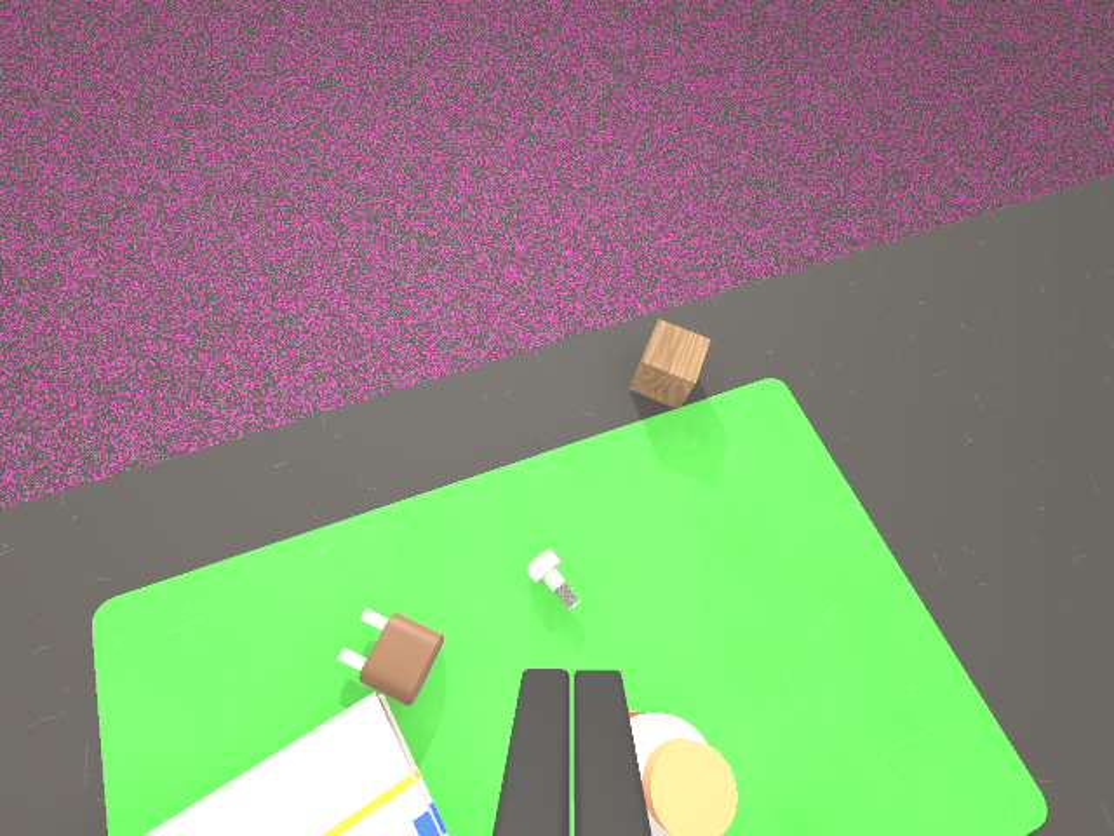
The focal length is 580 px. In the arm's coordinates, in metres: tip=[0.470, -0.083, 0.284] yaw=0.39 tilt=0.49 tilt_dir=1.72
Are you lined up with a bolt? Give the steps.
Bolt: pixel (552, 577)
Going straight down, the gripper lands at: (519, 712)
Offset right in the picture ≈ 0.016 m
Offset up in the picture ≈ 0.070 m
Picture right, in the arm's axes = (cos(yaw), sin(yaw)) = (cos(0.39), sin(0.39)) = (0.925, 0.380)
Picture up, in the arm's axes = (-sin(yaw), cos(yaw)) = (-0.380, 0.925)
Move = offset right · picture right + offset up · picture up = 0.016 · (0.925, 0.380) + 0.070 · (-0.380, 0.925) = (-0.012, 0.071) m
Goal = tip + move = (0.470, -0.083) + (-0.012, 0.071) = (0.458, -0.012) m
Distance to move = √((-0.012)² + 0.071²) = 0.072 m
Lined up (within 0.02 m)? 0.072 ≥ 0.02, so no
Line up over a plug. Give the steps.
Plug: pixel (395, 657)
Going straight down, the gripper lands at: (519, 712)
Offset right in the picture ≈ -0.066 m
Offset up in the picture ≈ 0.025 m
Picture right, in the arm's axes = (cos(yaw), sin(yaw)) = (cos(0.39), sin(0.39)) = (0.925, 0.380)
Picture up, in the arm's axes = (-sin(yaw), cos(yaw)) = (-0.380, 0.925)
Move = offset right · picture right + offset up · picture up = -0.066 · (0.925, 0.380) + 0.025 · (-0.380, 0.925) = (-0.071, -0.002) m
Goal = tip + move = (0.470, -0.083) + (-0.071, -0.002) = (0.399, -0.085) m
Distance to move = √((-0.071)² + (-0.002)²) = 0.071 m
Lined up already (within 0.02 m)? 0.071 ≥ 0.02, so no
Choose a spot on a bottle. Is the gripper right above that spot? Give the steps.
Bottle: pixel (681, 777)
Going straight down, the gripper lands at: (519, 712)
Offset right in the picture ≈ 0.050 m
Offset up in the picture ≈ -0.018 m
Picture right, in the arm's axes = (cos(yaw), sin(yaw)) = (cos(0.39), sin(0.39)) = (0.925, 0.380)
Picture up, in the arm's axes = (-sin(yaw), cos(yaw)) = (-0.380, 0.925)
Move = offset right · picture right + offset up · picture up = 0.050 · (0.925, 0.380) + (-0.018) · (-0.380, 0.925) = (0.053, 0.002) m
Goal = tip + move = (0.470, -0.083) + (0.053, 0.002) = (0.523, -0.081) m
Distance to move = √(0.053² + 0.002²) = 0.053 m
Lined up (within 0.02 m)? 0.053 ≥ 0.02, so no
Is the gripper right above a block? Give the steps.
Block: pixel (671, 364)
Going straight down, the gripper lands at: (519, 712)
Offset right in the picture ≈ 0.090 m
Offset up in the picture ≈ 0.203 m
Picture right, in the arm's axes = (cos(yaw), sin(yaw)) = (cos(0.39), sin(0.39)) = (0.925, 0.380)
Picture up, in the arm's axes = (-sin(yaw), cos(yaw)) = (-0.380, 0.925)
Move = offset right · picture right + offset up · picture up = 0.090 · (0.925, 0.380) + 0.203 · (-0.380, 0.925) = (0.006, 0.222) m
Goal = tip + move = (0.470, -0.083) + (0.006, 0.222) = (0.476, 0.139) m
Distance to move = √(0.006² + 0.222²) = 0.222 m
Lined up (within 0.02 m)? 0.222 ≥ 0.02, so no
